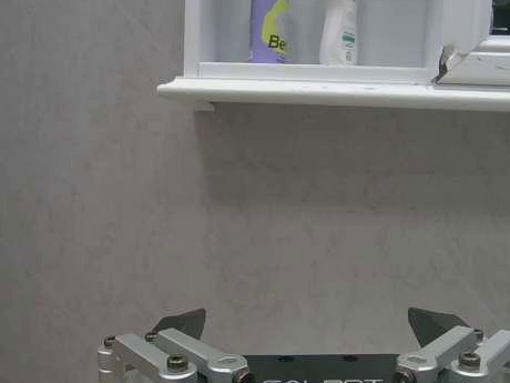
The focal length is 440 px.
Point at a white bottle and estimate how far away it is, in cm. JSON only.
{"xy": [339, 43], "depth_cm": 51.1}
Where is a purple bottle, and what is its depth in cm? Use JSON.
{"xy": [267, 28], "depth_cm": 52.3}
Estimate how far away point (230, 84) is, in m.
0.483
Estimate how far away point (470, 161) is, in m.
0.571
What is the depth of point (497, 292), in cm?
58.6
